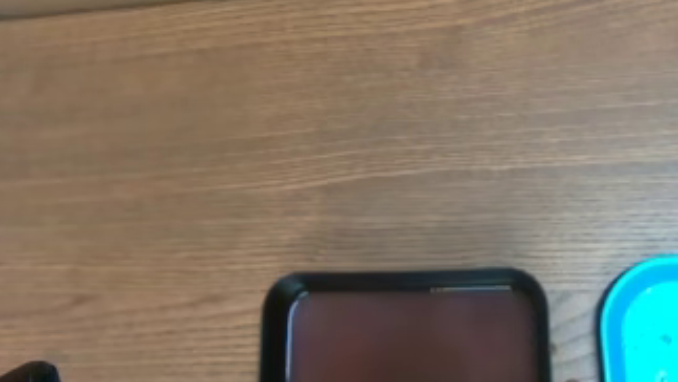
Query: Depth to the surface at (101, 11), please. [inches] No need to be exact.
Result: The surface at (101, 11) sits about 25 inches away.
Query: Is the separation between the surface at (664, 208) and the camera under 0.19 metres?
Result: no
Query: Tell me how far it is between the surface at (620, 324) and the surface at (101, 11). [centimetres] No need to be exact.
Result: Approximately 51 centimetres.
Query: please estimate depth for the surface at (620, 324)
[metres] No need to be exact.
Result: 0.44 metres, roughly.
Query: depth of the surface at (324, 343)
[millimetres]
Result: Its depth is about 485 millimetres.
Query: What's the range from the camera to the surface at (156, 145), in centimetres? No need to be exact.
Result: It's roughly 57 centimetres from the lens.
